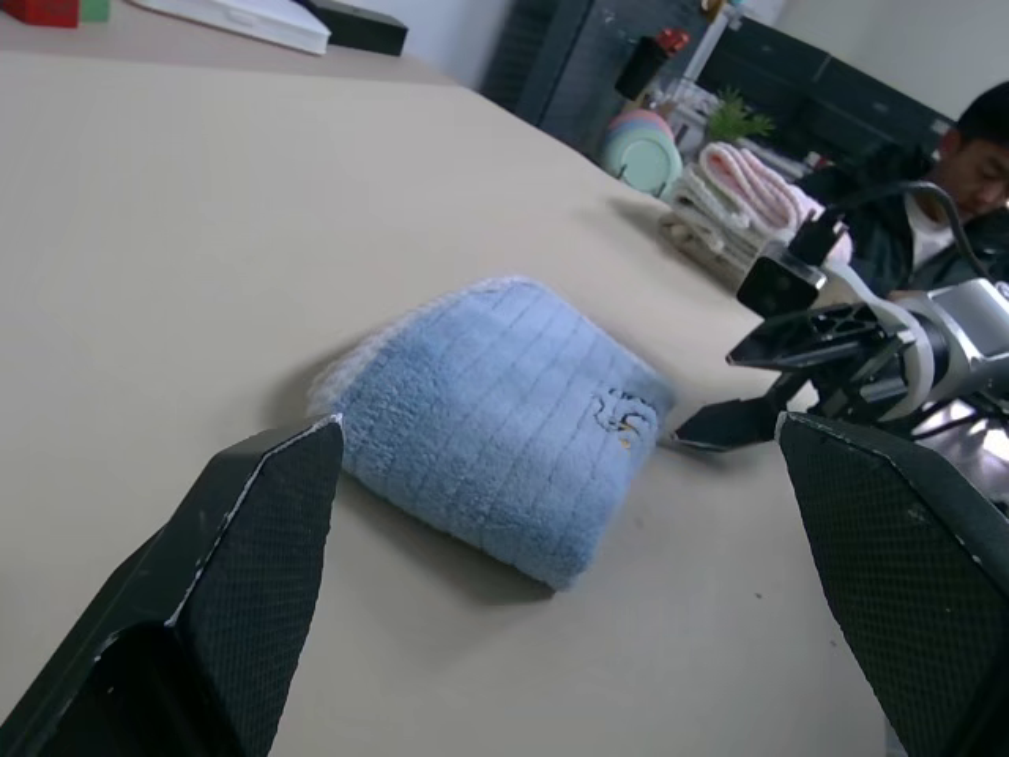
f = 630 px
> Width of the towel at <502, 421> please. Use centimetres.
11.4 cm
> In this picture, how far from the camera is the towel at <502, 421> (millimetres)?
236 mm
